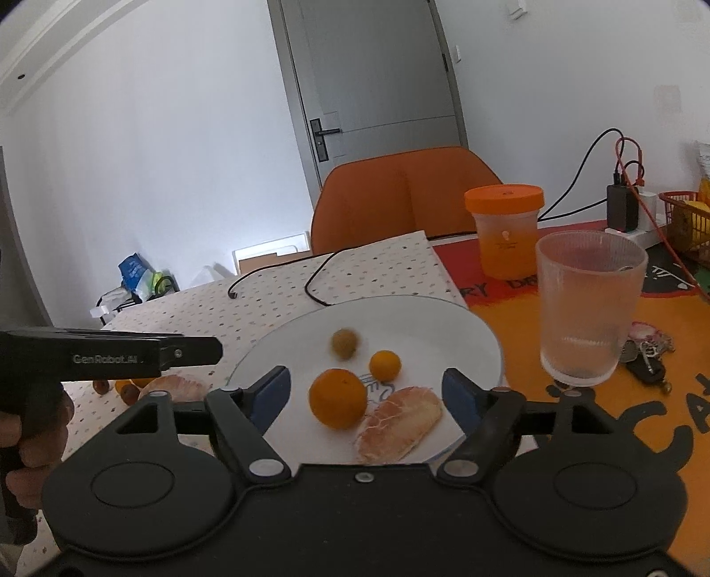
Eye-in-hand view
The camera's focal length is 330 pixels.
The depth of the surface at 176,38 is 4.1 feet.
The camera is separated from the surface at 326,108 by 4.9 feet.
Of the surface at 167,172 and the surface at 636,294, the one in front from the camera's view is the surface at 636,294.
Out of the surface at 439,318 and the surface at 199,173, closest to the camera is the surface at 439,318.
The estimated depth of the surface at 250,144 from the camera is 5.1 feet.
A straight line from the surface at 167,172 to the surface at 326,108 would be 3.2 feet long.
